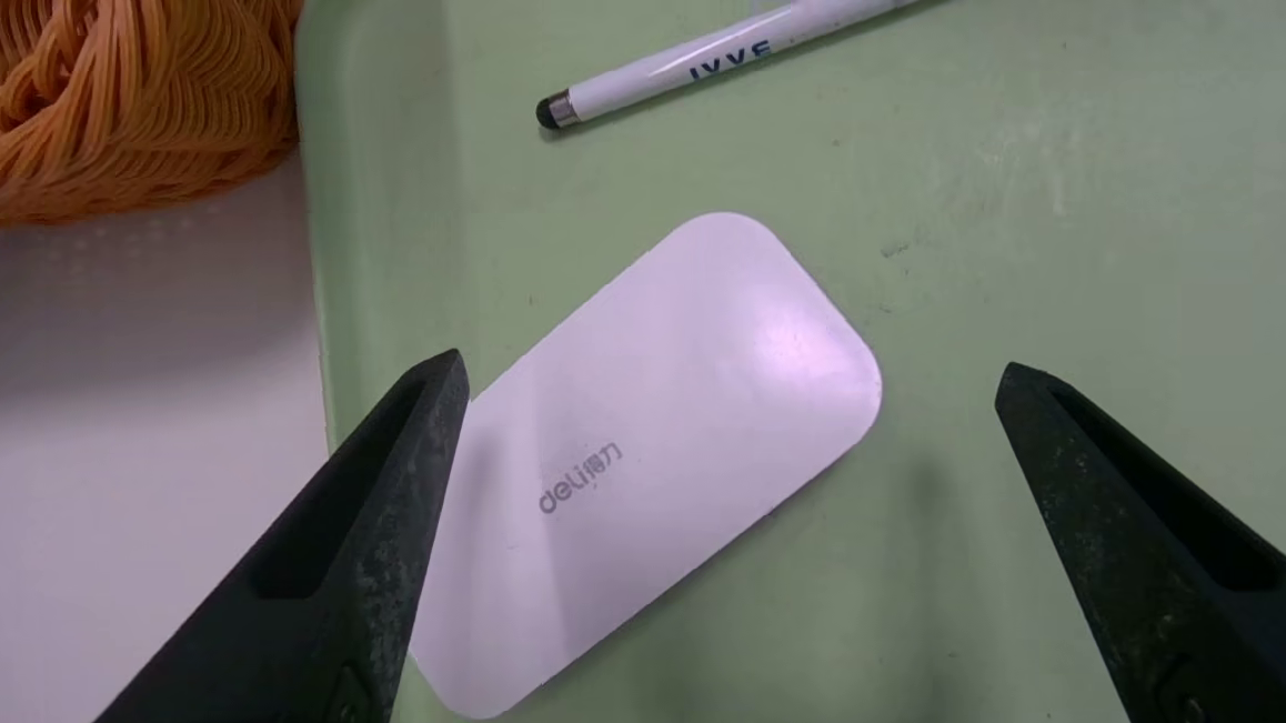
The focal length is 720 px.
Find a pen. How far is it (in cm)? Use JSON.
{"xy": [706, 60], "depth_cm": 17.4}
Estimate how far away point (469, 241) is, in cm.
19.7
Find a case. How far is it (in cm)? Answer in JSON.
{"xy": [661, 443], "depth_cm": 15.2}
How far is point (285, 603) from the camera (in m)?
0.073
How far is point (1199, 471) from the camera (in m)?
0.152
